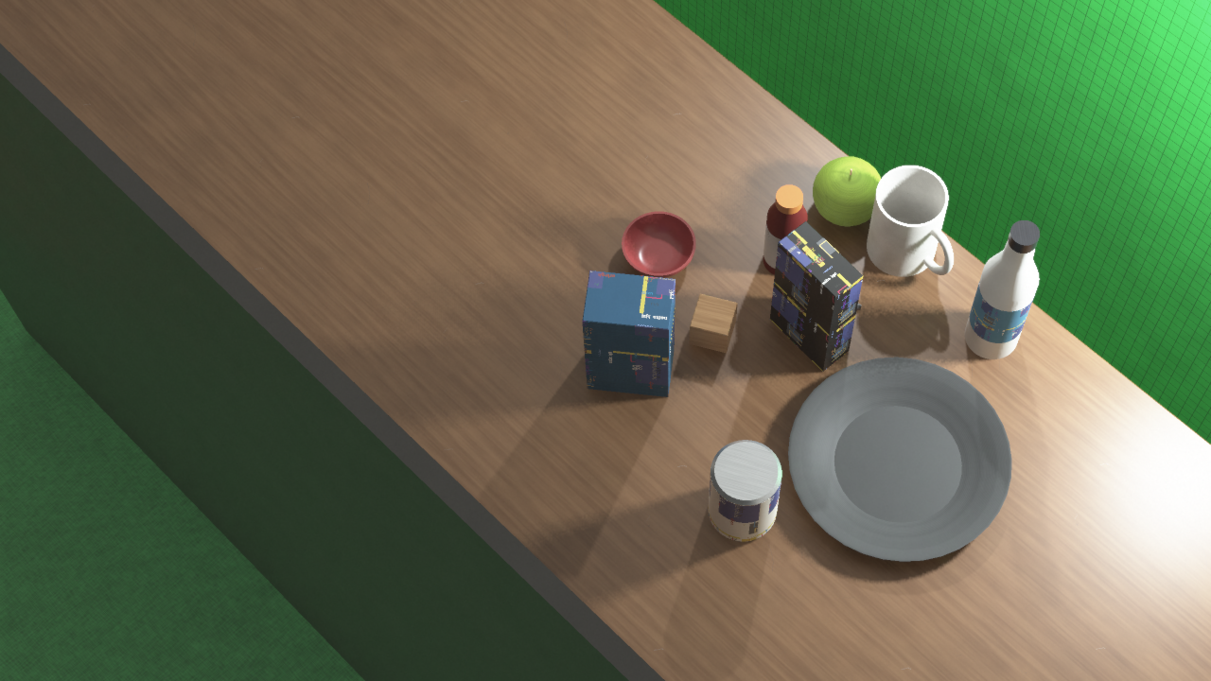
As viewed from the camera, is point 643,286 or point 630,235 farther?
point 630,235

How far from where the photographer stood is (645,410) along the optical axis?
219.5 cm

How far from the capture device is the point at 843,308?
209.9 centimetres

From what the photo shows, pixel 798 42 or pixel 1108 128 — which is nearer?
pixel 1108 128

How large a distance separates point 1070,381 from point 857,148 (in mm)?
872

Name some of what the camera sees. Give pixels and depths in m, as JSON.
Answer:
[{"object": "box", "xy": [815, 295], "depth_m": 2.095}, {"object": "bottle", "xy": [1004, 295], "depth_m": 2.088}]

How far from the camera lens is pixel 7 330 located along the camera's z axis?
3167 mm

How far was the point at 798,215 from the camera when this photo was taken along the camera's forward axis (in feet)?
7.109

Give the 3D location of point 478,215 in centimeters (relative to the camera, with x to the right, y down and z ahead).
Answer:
(-14.9, -14.7, 231.5)

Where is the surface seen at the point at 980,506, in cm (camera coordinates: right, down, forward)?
(40.3, 17.8, 211.7)

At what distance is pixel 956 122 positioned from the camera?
2.728m

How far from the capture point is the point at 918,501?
7.000 ft

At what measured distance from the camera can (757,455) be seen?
80.61 inches

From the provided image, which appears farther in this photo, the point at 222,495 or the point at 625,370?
the point at 222,495

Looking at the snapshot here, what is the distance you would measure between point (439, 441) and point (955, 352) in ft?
1.924

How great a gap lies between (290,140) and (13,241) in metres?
0.440

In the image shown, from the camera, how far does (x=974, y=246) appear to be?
115.04 inches

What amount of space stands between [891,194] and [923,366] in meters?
0.204
